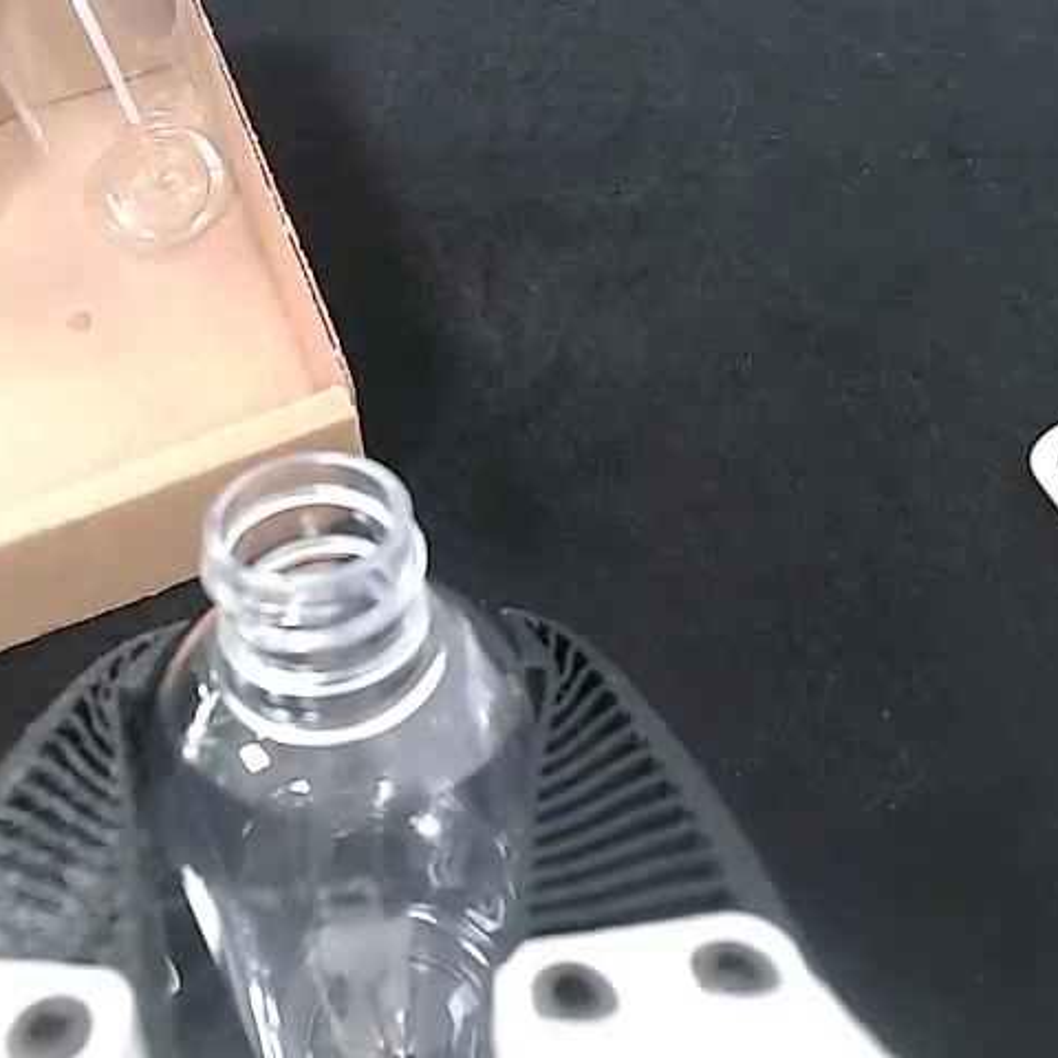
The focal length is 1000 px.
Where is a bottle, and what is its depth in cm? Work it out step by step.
Location: (344, 717)
Endpoints: (168, 756), (527, 756)
Size in pixels = 527 - 168 = 359 px
Physical size ≈ 3.9 cm
Distance = focal length * physical size / size in pixels = 1000 * 3.9 / 359 = 10.9 cm
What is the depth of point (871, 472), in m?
0.228
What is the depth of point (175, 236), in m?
0.256
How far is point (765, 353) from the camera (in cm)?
23.9
